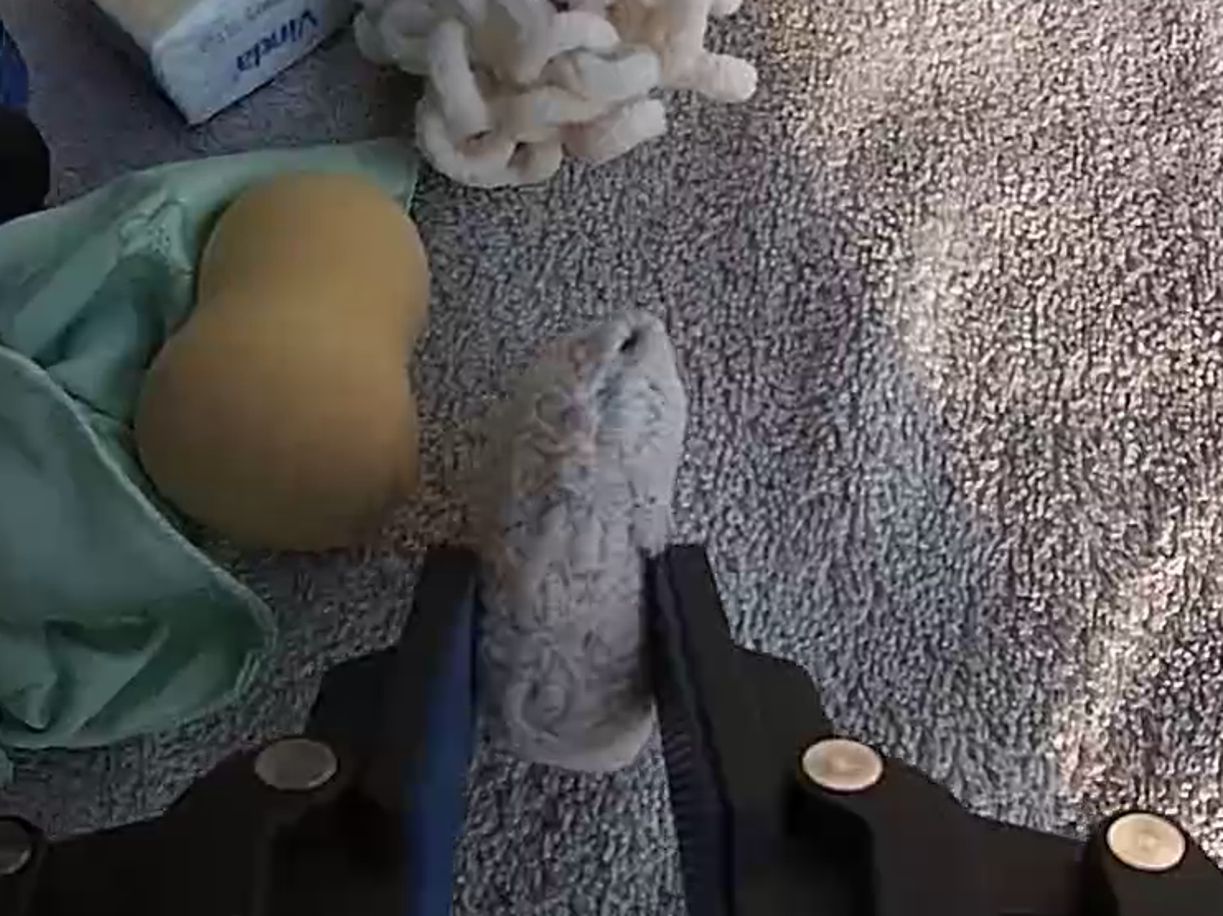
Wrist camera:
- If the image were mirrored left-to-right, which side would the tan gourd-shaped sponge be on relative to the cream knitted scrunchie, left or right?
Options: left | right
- right
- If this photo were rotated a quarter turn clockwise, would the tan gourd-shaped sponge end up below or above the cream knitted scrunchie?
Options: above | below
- above
